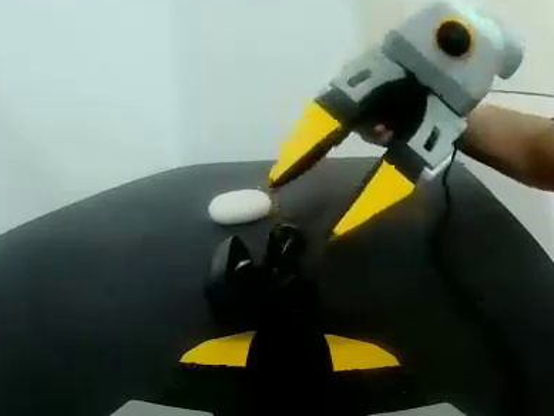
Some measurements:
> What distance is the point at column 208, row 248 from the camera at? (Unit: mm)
~249mm.
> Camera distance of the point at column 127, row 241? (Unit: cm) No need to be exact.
~28cm.
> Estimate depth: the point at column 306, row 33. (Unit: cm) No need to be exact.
~59cm.
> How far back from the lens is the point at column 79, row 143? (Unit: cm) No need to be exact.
~52cm.
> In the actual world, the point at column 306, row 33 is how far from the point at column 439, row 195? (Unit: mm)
~478mm.
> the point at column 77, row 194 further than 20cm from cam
Yes.
